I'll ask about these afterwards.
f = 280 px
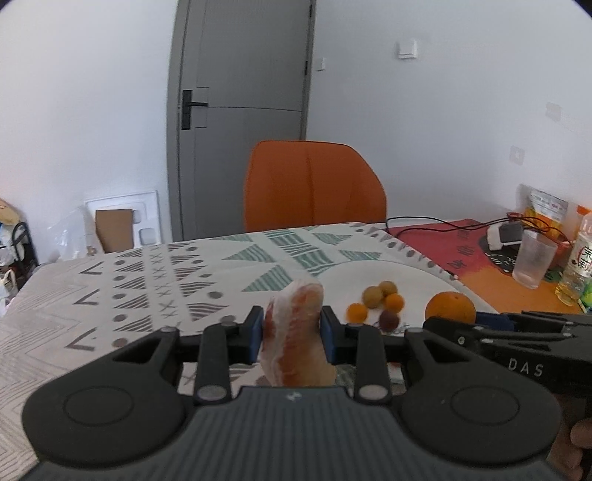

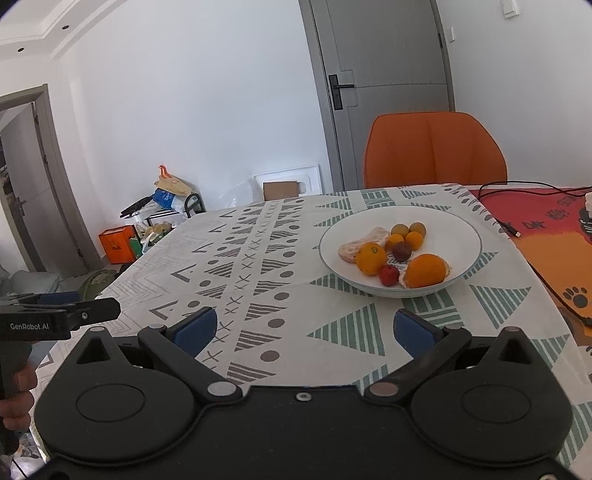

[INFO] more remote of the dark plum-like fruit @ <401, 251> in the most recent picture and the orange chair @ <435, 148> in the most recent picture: orange chair
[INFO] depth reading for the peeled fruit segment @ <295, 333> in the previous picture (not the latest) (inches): 5
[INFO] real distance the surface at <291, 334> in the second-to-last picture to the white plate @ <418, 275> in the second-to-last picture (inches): 11
